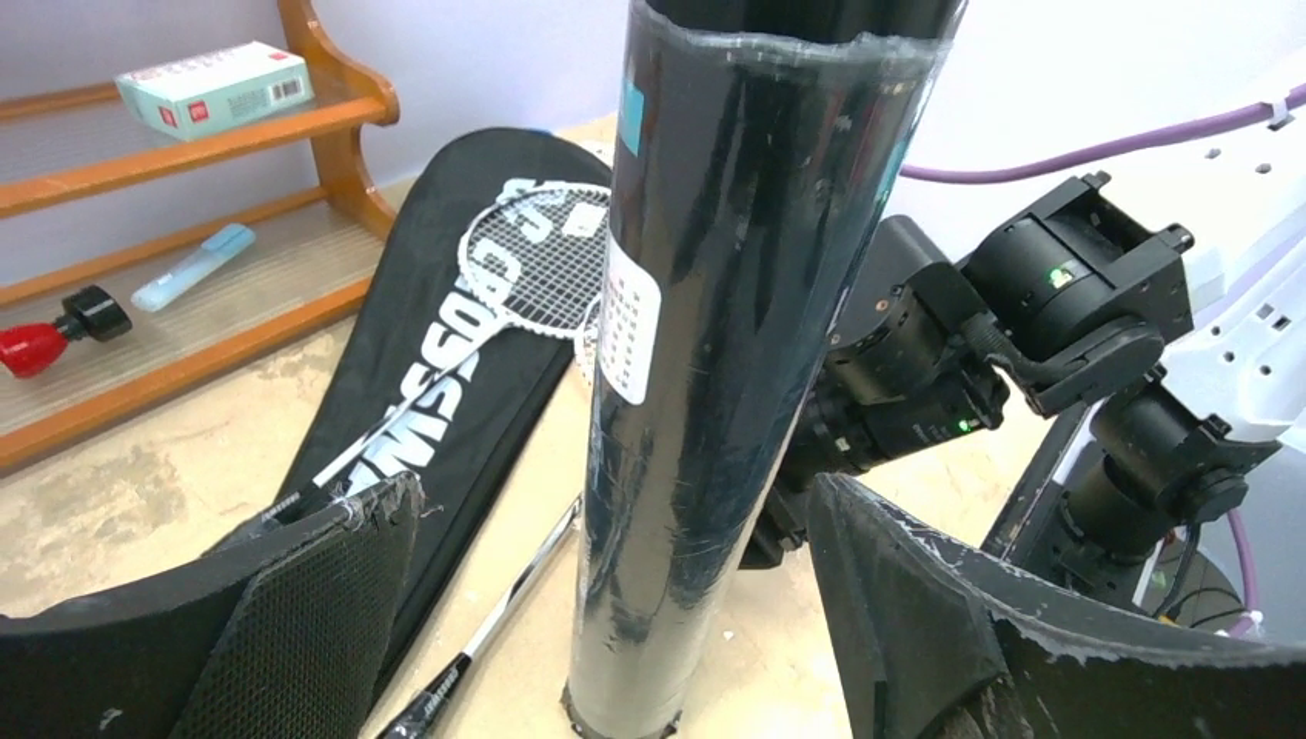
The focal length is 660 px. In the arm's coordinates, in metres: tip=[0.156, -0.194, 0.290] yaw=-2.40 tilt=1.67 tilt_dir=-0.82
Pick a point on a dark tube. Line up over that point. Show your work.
Dark tube: at (776, 85)
Going straight down, the gripper lands: below the picture
Offset right in the picture: about 0.018 m
Offset up in the picture: about 0.026 m
Picture right, in the arm's axes = (cos(yaw), sin(yaw)) = (cos(-2.40), sin(-2.40)) = (-0.737, -0.675)
Picture up, in the arm's axes = (-sin(yaw), cos(yaw)) = (0.675, -0.737)
Move = offset right * picture right + offset up * picture up = 0.018 * (-0.737, -0.675) + 0.026 * (0.675, -0.737) = (0.004, -0.031) m
New position = tip + move = (0.156, -0.194) + (0.004, -0.031) = (0.160, -0.225) m
Distance to move = sqrt(0.004^2 + (-0.031)^2) = 0.031 m
Lined up before the move (within 0.02 m)? 0.031 >= 0.02, so no
